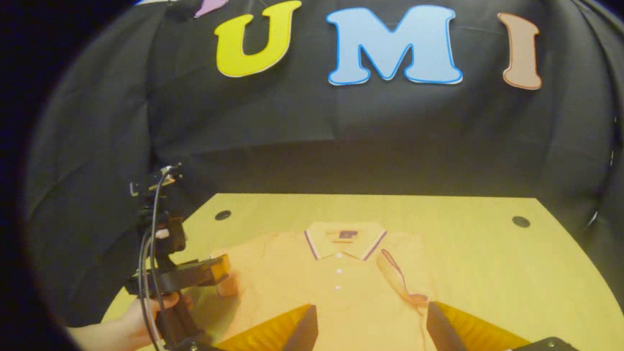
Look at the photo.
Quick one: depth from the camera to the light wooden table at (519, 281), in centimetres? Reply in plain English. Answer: In this image, the depth of the light wooden table at (519, 281) is roughly 24 cm.
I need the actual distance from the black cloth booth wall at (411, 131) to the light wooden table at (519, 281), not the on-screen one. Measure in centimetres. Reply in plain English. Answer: The estimated distance from the light wooden table at (519, 281) to the black cloth booth wall at (411, 131) is 48 cm.
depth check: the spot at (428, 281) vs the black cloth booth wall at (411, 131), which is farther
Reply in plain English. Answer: Between the spot at (428, 281) and the black cloth booth wall at (411, 131), the object deeper in the scene is the black cloth booth wall at (411, 131).
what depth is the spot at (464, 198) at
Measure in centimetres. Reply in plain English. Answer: Along the camera's viewing axis, the spot at (464, 198) is 55 cm out.
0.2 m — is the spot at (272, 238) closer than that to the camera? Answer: No.
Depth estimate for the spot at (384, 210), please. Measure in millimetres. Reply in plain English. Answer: The spot at (384, 210) sits 551 mm from the camera.
